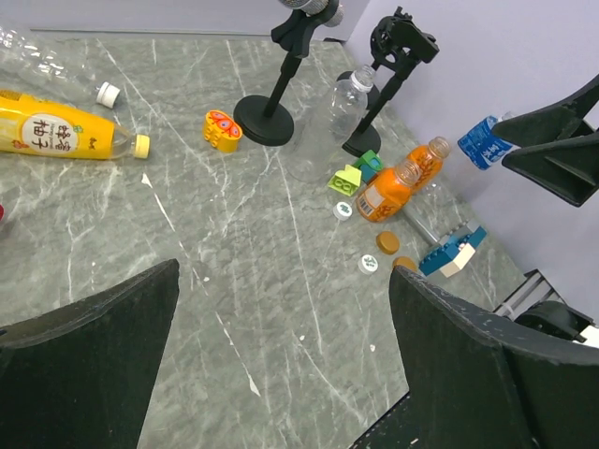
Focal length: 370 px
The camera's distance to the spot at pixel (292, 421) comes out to 41.3 cm.
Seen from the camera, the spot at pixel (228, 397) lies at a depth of 39.9 cm.
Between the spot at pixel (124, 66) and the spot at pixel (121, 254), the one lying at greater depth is the spot at pixel (124, 66).
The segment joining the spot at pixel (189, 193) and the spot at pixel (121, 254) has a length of 12.8 cm.
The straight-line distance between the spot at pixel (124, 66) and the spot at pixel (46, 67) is 12.4 cm.
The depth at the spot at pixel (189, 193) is 51.2 cm.
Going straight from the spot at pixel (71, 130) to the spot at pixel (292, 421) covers 42.4 cm.
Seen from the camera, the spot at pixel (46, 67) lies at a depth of 48.1 cm.
